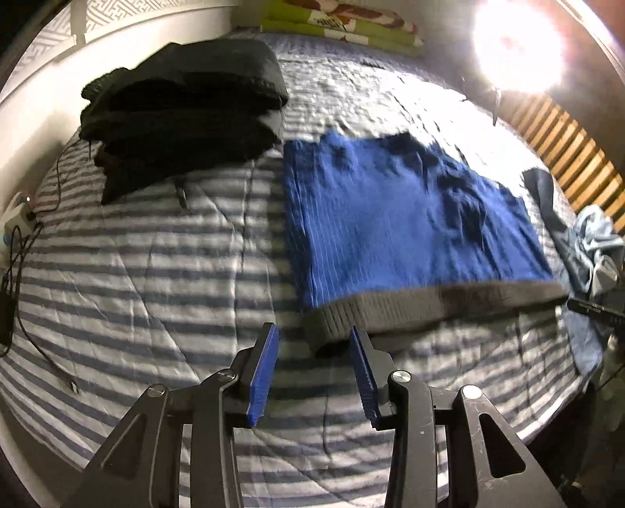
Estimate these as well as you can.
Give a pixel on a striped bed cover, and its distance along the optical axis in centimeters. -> (149, 274), 19.1 centimeters
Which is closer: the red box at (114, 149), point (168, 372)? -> red box not found
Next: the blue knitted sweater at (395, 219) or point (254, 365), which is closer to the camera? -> point (254, 365)
